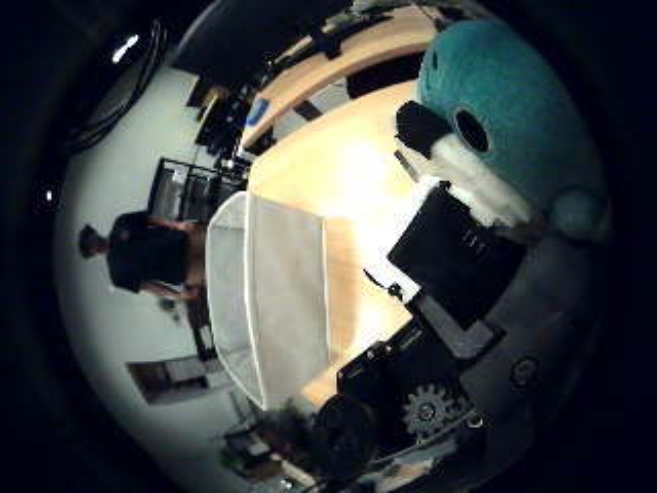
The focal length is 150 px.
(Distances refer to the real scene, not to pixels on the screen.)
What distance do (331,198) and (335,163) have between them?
7.9 centimetres

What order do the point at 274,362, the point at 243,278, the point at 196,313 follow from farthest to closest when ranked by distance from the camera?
the point at 196,313, the point at 243,278, the point at 274,362

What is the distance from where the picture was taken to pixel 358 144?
273 mm

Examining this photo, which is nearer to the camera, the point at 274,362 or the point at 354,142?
the point at 274,362

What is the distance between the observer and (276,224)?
0.214 meters

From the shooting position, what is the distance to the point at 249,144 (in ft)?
1.669

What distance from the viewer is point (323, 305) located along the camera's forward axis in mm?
277

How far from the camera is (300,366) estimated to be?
21.1 centimetres

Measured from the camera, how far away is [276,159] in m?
0.452

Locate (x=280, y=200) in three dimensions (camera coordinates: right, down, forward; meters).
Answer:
(-0.121, -0.117, 0.411)

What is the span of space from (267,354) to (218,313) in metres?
0.226

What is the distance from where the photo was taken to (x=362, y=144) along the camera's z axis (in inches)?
10.52

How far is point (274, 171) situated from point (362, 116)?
30.6cm

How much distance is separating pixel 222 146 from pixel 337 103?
184.1cm

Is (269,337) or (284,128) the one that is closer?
(269,337)

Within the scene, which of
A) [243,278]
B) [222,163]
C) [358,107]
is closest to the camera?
[358,107]

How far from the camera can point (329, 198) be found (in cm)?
30.8

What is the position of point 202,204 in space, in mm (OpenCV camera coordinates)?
(-1890, -588, 1963)

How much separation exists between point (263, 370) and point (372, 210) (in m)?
0.294

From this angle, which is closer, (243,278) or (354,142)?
(354,142)

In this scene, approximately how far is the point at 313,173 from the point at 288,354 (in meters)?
0.362

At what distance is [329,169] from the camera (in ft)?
1.029

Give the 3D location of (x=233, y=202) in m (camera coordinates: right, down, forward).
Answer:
(-0.152, -0.067, 0.231)
